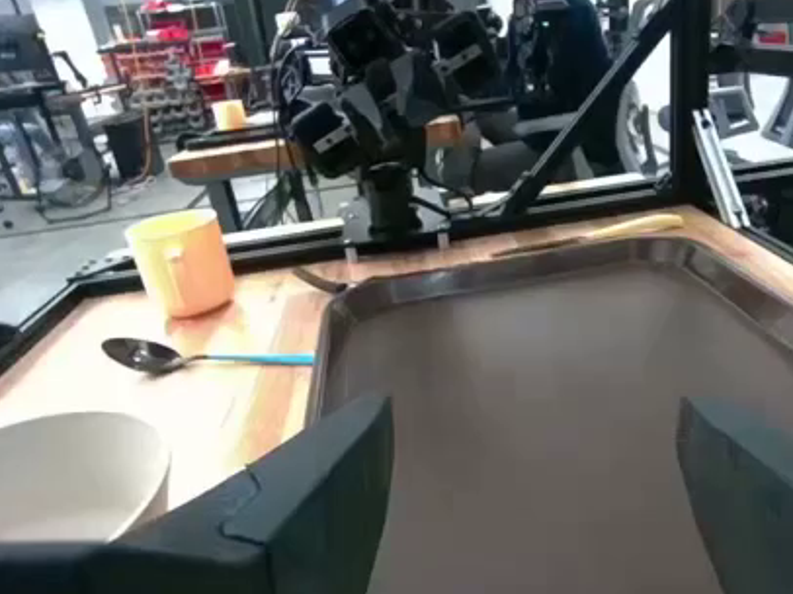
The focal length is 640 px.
<question>In the direction the gripper is pointing, how far off is the tray at pixel x=538, y=352, in m?</question>
<answer>0.350 metres</answer>
